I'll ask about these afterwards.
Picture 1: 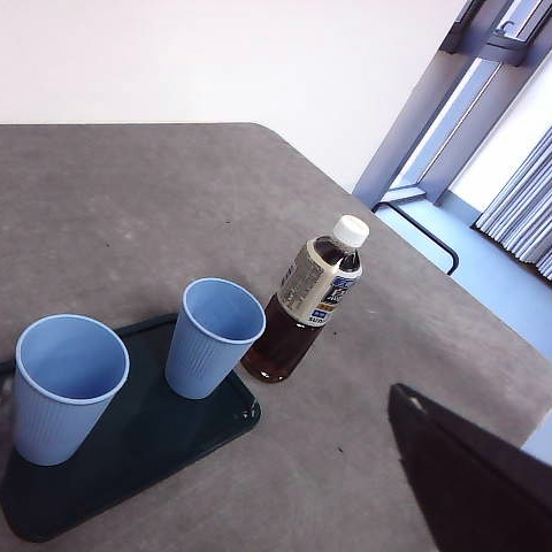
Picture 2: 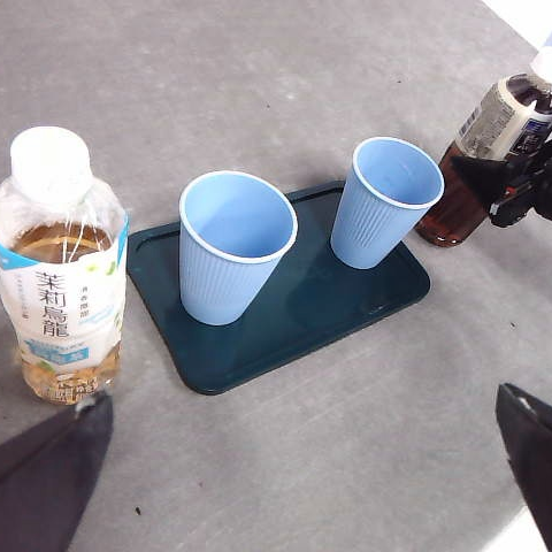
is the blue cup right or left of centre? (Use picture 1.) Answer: Left.
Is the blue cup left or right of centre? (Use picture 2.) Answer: Right.
